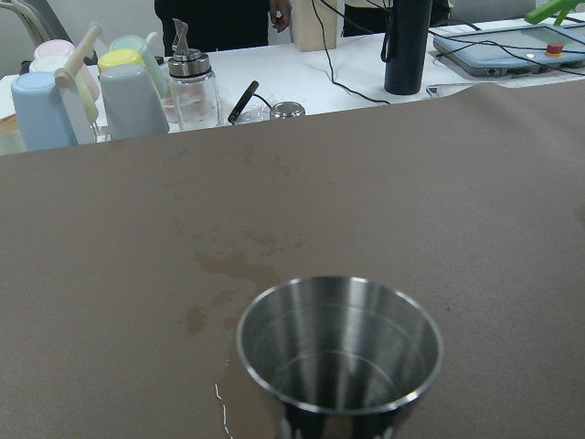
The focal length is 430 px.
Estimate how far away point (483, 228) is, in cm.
33.8
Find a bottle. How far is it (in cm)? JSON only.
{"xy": [194, 91], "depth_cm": 52.7}
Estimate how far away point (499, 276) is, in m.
0.296
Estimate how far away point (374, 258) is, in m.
0.317
